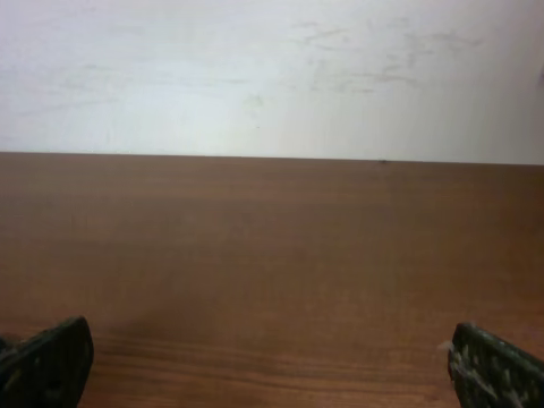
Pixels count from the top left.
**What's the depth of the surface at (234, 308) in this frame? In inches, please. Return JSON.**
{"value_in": 13.2}

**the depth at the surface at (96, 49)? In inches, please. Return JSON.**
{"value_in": 22.5}

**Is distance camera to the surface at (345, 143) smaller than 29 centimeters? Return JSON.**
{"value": false}

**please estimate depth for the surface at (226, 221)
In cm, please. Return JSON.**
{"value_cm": 46.2}

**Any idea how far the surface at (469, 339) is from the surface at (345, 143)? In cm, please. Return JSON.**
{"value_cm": 54.9}

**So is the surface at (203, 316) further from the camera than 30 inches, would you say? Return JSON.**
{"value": false}

